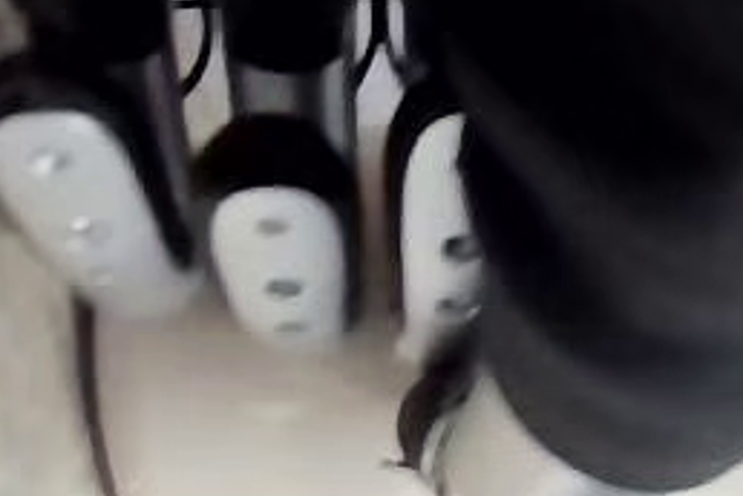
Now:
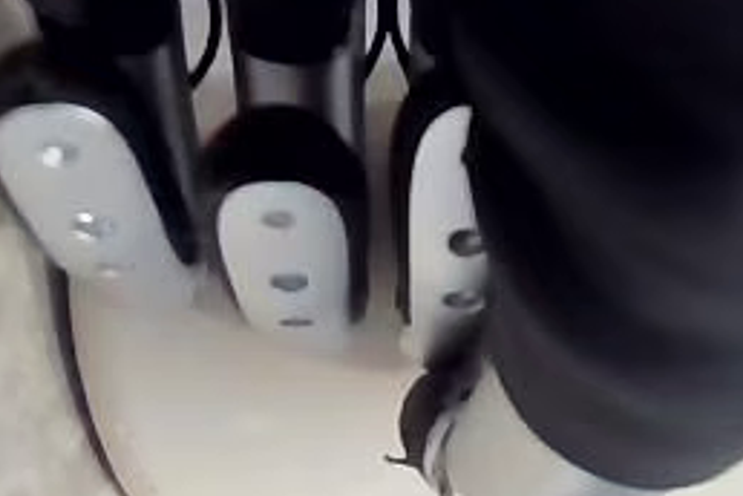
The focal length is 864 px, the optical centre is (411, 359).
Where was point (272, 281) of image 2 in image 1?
moved
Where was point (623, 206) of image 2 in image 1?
on the gripper
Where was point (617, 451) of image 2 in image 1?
on the gripper
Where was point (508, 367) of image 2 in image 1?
on the gripper
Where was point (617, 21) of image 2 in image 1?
on the gripper
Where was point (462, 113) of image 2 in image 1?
on the gripper
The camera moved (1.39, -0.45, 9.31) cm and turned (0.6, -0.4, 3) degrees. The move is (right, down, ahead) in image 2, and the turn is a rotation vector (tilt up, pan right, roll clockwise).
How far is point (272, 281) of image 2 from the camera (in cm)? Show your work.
Match in image 1: it moved, so can't triangulate
Depth ~ 11.2 cm
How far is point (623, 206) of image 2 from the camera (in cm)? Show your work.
Match in image 1: it moves with the camera, so can't triangulate
Depth ~ 6.3 cm
